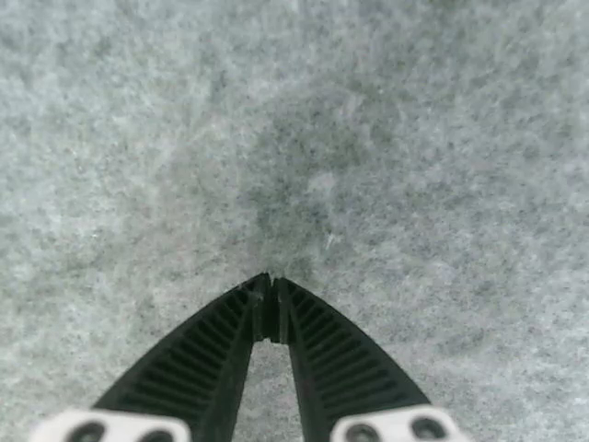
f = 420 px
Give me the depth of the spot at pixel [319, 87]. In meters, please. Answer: roughly 0.123m
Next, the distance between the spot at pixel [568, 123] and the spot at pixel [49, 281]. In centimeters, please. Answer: roughly 17.1cm
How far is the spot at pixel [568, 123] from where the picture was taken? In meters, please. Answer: roughly 0.127m
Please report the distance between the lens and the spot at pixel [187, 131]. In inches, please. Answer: roughly 4.9in
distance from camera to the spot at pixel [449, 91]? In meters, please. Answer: roughly 0.125m
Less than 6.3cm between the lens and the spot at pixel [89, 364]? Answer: no
